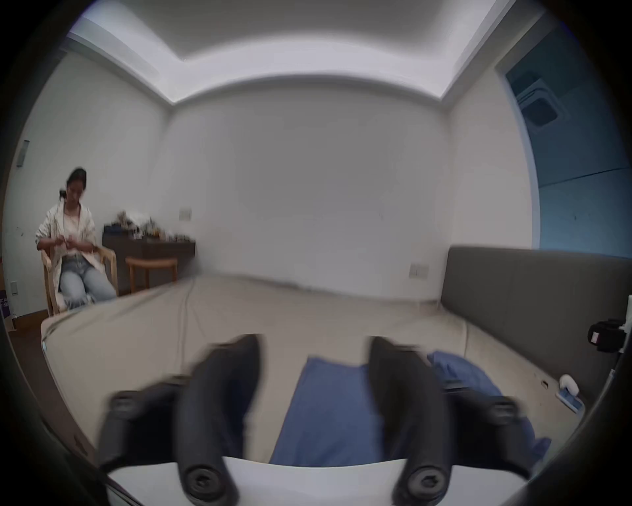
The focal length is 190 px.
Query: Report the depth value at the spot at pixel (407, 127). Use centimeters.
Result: Around 133.6 centimeters.
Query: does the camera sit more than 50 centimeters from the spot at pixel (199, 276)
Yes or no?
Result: yes
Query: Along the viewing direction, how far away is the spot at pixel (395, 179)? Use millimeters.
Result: Roughly 1384 millimeters.
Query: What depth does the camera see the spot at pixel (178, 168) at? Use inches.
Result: It's 60.5 inches away.
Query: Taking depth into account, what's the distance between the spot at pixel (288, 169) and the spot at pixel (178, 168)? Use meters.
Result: 1.281 meters or so.
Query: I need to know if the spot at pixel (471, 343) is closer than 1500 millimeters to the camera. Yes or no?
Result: yes
